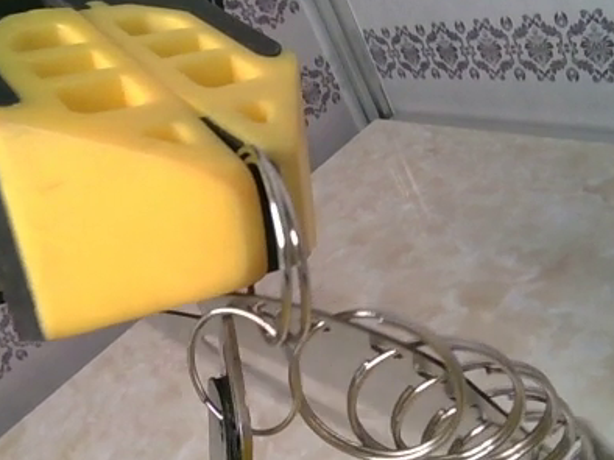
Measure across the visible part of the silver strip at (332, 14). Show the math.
Real size ~ 4.8 cm
Edge pixels: (314, 24), (349, 7)
Apparent size = sqrt((349 - 314)**2 + (24 - 7)**2) = 39 px
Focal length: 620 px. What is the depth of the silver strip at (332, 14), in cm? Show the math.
Depth = focal length * real size / apparent size = 620 * 4.8 / 39 = 76.3 cm
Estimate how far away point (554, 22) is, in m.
0.56
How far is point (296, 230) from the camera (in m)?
0.08
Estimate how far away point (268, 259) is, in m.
0.08
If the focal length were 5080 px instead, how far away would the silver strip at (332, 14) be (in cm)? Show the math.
Depth = focal length * real size / apparent size = 5080 * 4.8 / 39 = 625.2 cm
